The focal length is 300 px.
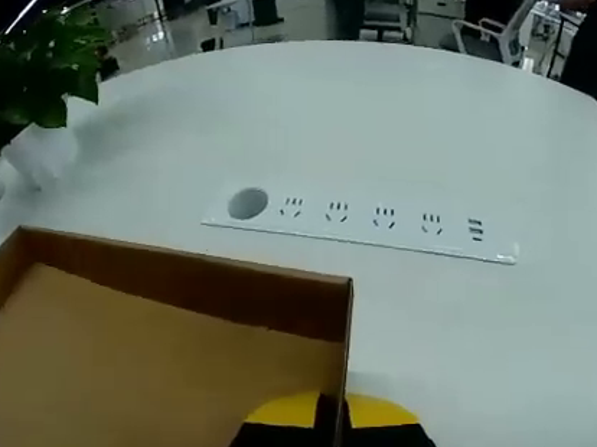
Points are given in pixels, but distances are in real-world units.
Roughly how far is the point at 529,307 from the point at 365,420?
0.620 feet

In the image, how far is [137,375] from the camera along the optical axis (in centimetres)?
14.3

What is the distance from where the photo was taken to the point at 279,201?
288 millimetres

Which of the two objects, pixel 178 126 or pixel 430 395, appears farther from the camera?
pixel 178 126

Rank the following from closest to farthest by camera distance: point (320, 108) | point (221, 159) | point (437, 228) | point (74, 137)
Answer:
1. point (437, 228)
2. point (221, 159)
3. point (320, 108)
4. point (74, 137)

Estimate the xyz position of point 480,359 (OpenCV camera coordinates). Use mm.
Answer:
(125, 91, 165)

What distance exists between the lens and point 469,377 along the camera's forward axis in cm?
15.9

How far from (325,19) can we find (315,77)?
2471 mm

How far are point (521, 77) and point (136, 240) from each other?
784mm

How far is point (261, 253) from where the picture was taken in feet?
0.822

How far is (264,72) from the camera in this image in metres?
0.535

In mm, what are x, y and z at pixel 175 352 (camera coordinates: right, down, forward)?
(-72, 71, 151)

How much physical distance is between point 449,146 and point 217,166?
272 mm

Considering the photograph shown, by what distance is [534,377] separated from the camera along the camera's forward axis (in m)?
0.146

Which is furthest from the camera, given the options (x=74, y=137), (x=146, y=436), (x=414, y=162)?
(x=74, y=137)

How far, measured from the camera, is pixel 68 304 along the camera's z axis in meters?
0.180

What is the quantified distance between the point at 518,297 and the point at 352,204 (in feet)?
0.548

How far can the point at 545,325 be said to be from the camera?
169 mm

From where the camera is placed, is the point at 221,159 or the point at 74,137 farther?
the point at 74,137

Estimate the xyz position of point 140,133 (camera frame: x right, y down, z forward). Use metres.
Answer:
(-0.268, -0.158, 0.451)

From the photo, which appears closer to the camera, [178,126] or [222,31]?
[178,126]

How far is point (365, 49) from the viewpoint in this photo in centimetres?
58.7

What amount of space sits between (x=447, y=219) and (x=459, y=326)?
0.334 ft
